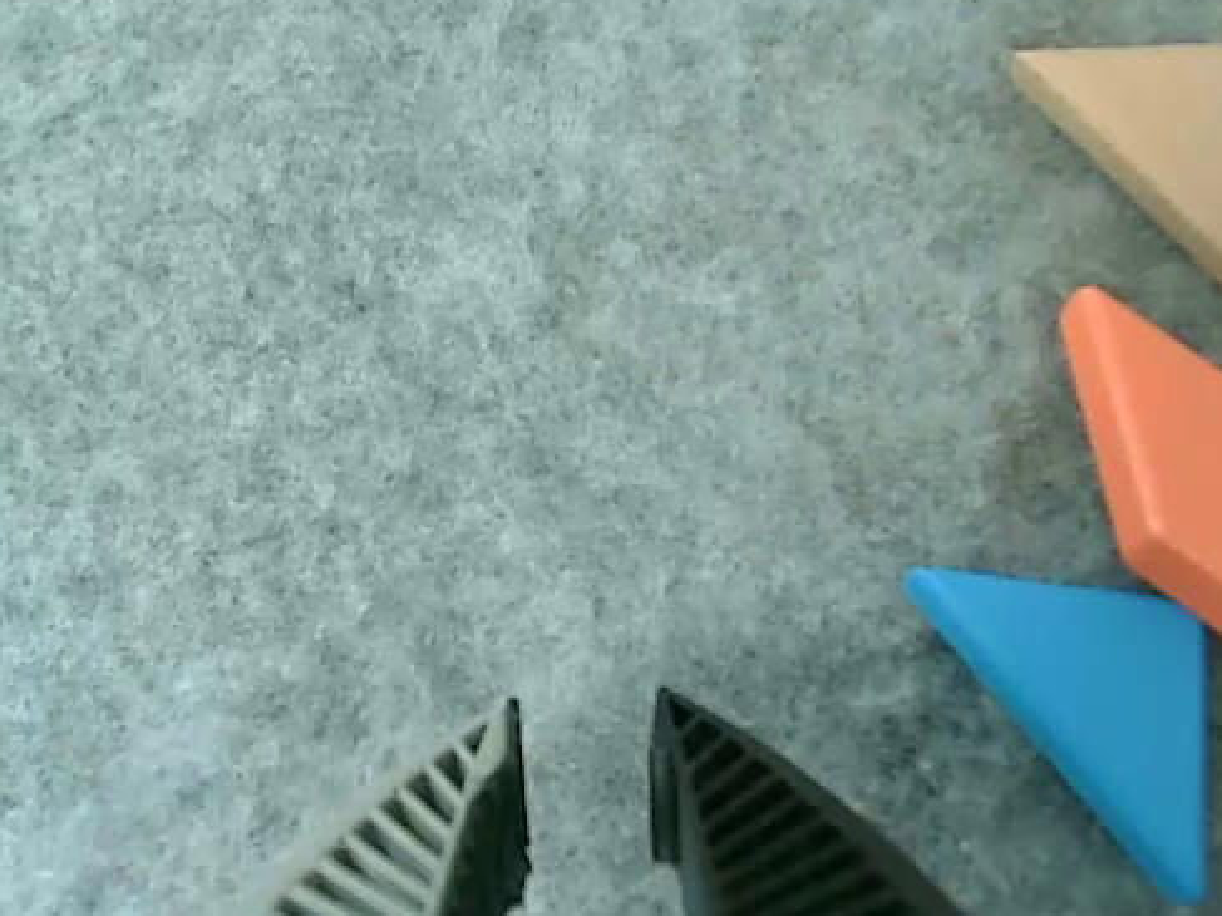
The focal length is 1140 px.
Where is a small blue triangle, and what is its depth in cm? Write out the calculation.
Location: (1097, 713)
Edges: (1042, 747), (1195, 617)
Apparent size = √((1195 − 1042)² + (747 − 617)²) = 201 px
True size ≈ 2.2 cm
Depth = focal length × true size ÷ apparent size = 1140 × 2.2 ÷ 201 = 12.5 cm
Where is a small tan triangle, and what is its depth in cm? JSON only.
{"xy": [1188, 126], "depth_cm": 13.3}
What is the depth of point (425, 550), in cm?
13.8
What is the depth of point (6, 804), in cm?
14.0
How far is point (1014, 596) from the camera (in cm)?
12.4
